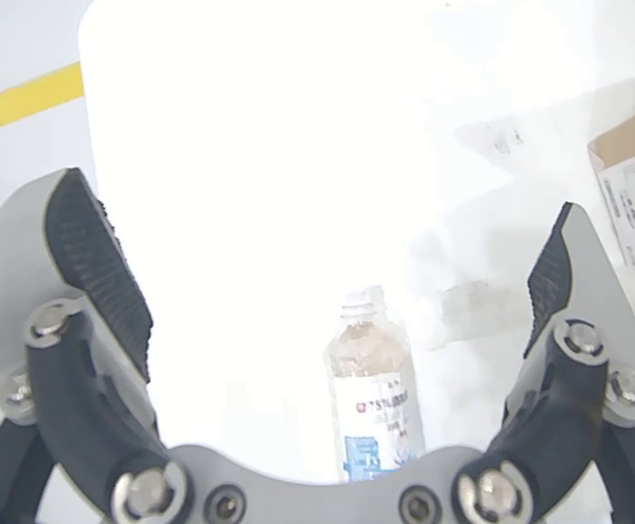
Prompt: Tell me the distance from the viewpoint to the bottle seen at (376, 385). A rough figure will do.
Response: 0.38 meters

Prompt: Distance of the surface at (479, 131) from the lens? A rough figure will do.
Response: 0.40 meters

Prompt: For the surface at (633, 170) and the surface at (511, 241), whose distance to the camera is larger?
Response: the surface at (511, 241)

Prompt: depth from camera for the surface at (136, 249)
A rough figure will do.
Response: 0.48 meters

